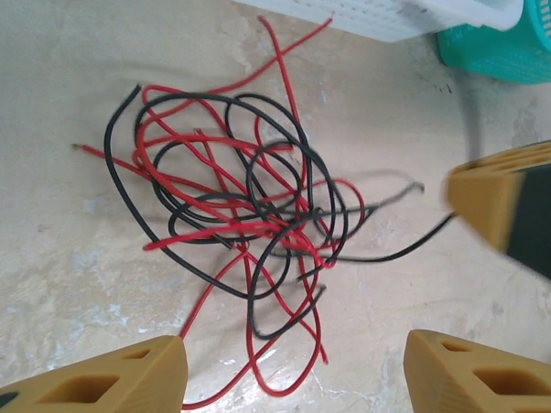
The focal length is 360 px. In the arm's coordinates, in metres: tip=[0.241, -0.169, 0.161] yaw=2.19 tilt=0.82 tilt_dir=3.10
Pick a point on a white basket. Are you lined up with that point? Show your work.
White basket: pixel (385, 20)
Going straight down, the gripper lands at: (160, 305)
Gap right in the image: about 0.144 m
Gap up in the image: about 0.216 m
Image right, in the arm's axes = (cos(yaw), sin(yaw)) = (cos(2.19), sin(2.19)) = (-0.580, 0.814)
Image up, in the arm's axes = (-sin(yaw), cos(yaw)) = (-0.814, -0.580)
Move = gap right * image right + gap up * image up = 0.144 * (-0.580, 0.814) + 0.216 * (-0.814, -0.580) = (-0.259, -0.008) m
Goal = tip + move = (0.241, -0.169) + (-0.259, -0.008) = (-0.018, -0.177) m
Length of the move = sqrt((-0.259)^2 + (-0.008)^2) = 0.259 m
Lined up (within 0.02 m)? 0.259 >= 0.02, so no
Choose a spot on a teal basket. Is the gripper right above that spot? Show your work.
Teal basket: pixel (540, 50)
Going straight down, the gripper lands at: (160, 305)
Gap right in the image: about 0.275 m
Gap up in the image: about 0.208 m
Image right, in the arm's axes = (cos(yaw), sin(yaw)) = (cos(2.19), sin(2.19)) = (-0.580, 0.814)
Image up, in the arm's axes = (-sin(yaw), cos(yaw)) = (-0.814, -0.580)
Move = gap right * image right + gap up * image up = 0.275 * (-0.580, 0.814) + 0.208 * (-0.814, -0.580) = (-0.329, 0.103) m
Goal = tip + move = (0.241, -0.169) + (-0.329, 0.103) = (-0.088, -0.066) m
Length of the move = sqrt((-0.329)^2 + 0.103^2) = 0.345 m
Lined up (within 0.02 m)? 0.345 >= 0.02, so no
